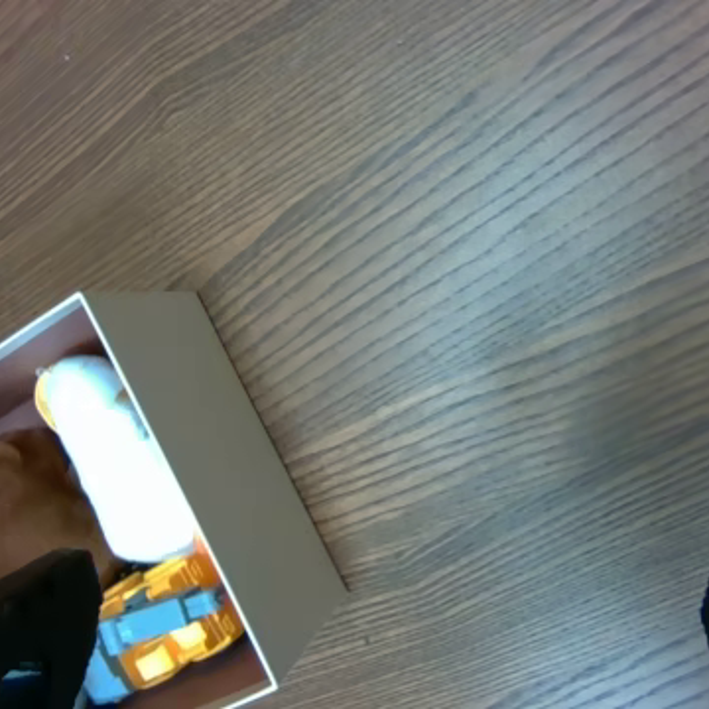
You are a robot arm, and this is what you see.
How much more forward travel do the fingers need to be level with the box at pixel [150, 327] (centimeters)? approx. 21.5 centimeters
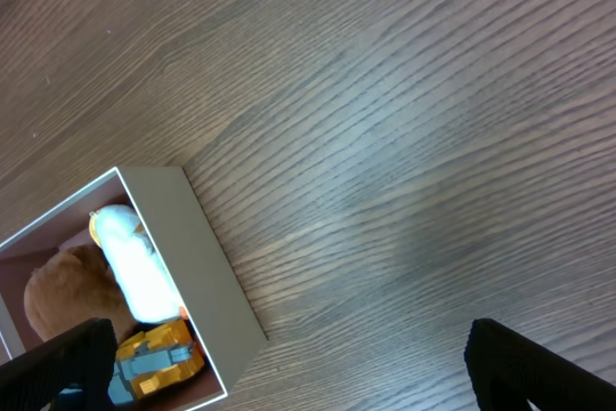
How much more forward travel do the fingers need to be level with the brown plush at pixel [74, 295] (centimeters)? approx. 19.7 centimeters
